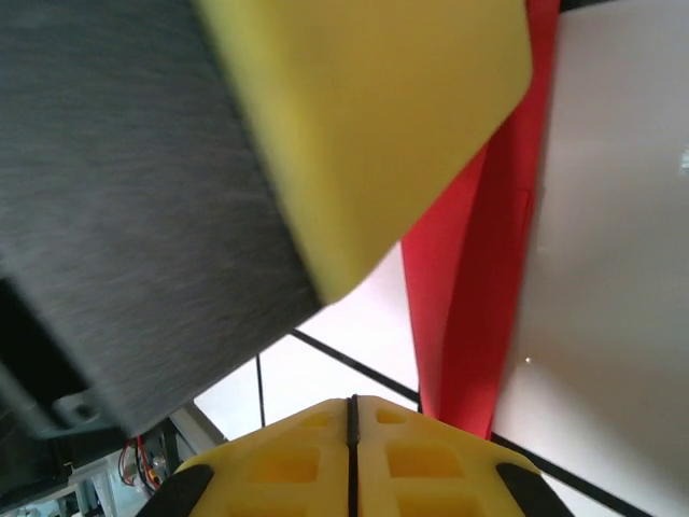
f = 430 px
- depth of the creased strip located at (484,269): 10 cm
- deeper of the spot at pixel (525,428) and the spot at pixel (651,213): the spot at pixel (525,428)
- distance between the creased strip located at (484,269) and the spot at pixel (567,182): 3 cm
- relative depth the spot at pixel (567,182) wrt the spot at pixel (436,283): -3 cm
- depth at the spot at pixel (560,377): 9 cm
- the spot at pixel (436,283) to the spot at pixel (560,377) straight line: 4 cm
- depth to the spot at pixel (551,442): 10 cm
